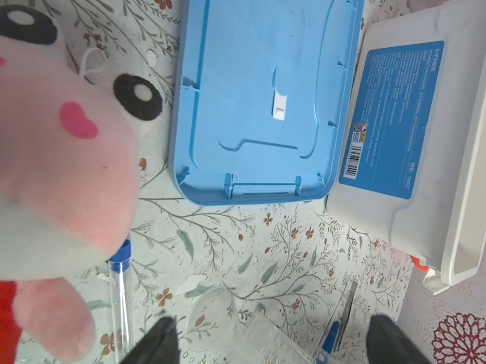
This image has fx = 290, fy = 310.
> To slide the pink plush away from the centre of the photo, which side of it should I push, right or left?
right
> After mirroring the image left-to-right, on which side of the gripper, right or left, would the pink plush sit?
right
